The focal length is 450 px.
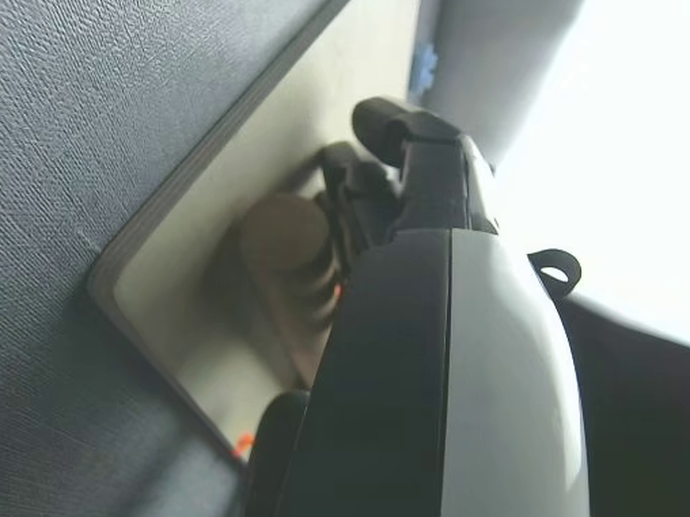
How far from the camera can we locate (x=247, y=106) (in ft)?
0.410

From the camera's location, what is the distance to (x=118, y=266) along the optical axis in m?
0.097

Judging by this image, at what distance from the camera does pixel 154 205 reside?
0.346ft

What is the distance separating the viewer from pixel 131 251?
0.325 feet

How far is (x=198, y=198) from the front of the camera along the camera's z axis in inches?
4.51

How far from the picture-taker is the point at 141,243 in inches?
3.96

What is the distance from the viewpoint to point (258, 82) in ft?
0.428
